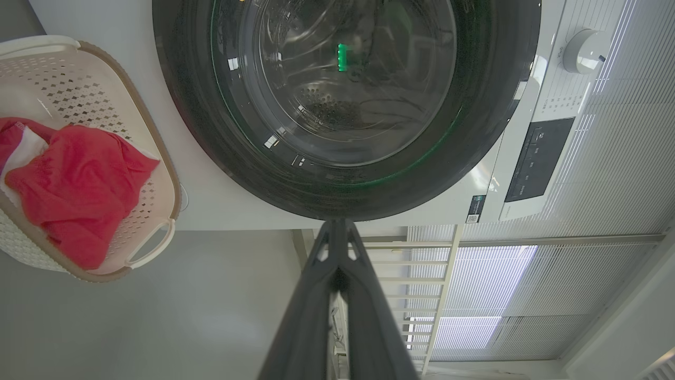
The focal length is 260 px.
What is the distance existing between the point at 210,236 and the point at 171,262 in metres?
0.189

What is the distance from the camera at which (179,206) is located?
1.628 feet

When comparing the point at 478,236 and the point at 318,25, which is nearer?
the point at 318,25

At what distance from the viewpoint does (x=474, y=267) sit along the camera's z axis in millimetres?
1792

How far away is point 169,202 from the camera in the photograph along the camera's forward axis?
0.484 meters

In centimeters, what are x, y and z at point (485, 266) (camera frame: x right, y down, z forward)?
(104.2, 46.0, 178.0)

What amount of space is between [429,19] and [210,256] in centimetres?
86.6

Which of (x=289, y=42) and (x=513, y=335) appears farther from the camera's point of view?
(x=513, y=335)

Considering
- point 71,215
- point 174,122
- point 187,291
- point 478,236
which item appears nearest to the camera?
point 71,215

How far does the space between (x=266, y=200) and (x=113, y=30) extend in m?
0.380

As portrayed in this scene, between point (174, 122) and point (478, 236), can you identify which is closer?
point (174, 122)

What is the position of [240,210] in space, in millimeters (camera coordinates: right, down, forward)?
(-201, 18, 524)

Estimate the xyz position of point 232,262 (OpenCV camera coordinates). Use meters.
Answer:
(-0.410, 0.235, 0.989)

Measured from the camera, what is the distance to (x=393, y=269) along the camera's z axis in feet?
6.199

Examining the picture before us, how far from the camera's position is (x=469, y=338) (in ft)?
7.316

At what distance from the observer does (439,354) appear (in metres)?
2.385

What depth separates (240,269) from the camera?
1.061 meters

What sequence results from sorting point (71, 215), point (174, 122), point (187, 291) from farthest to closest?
point (187, 291) > point (174, 122) > point (71, 215)

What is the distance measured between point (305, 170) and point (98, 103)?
34.5 centimetres

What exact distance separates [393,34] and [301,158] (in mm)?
260

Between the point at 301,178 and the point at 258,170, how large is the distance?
8.3 cm

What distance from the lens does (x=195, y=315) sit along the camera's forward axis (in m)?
0.763

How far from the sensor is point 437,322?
2.055m
